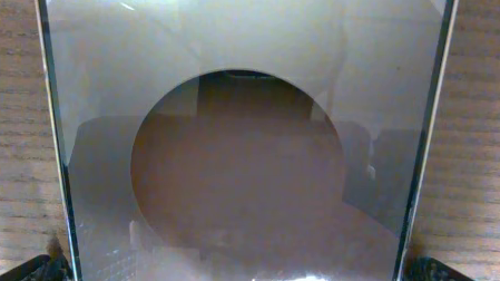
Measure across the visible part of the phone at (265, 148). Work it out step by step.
Physical size ≈ 8.1 cm
Endpoints: (57, 148), (427, 148)
Size in pixels = 427 − 57 = 370 px
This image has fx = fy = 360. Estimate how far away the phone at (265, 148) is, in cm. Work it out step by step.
Distance from the camera = focal length × physical size ÷ size in pixels = 360 × 8.1 ÷ 370 = 7.9 cm
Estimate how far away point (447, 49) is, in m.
0.08
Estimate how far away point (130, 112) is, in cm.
7.6
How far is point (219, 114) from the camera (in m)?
0.08
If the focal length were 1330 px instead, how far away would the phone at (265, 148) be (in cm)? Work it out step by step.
Distance from the camera = focal length × physical size ÷ size in pixels = 1330 × 8.1 ÷ 370 = 29.1 cm
